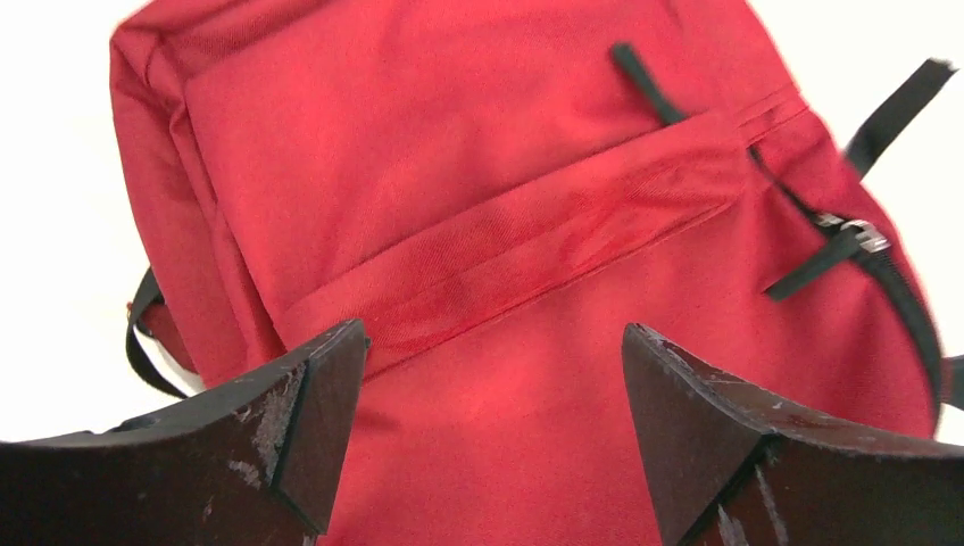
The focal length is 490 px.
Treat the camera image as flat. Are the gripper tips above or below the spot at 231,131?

below

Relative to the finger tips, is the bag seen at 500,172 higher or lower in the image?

higher

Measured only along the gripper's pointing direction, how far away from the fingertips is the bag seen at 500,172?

91 millimeters

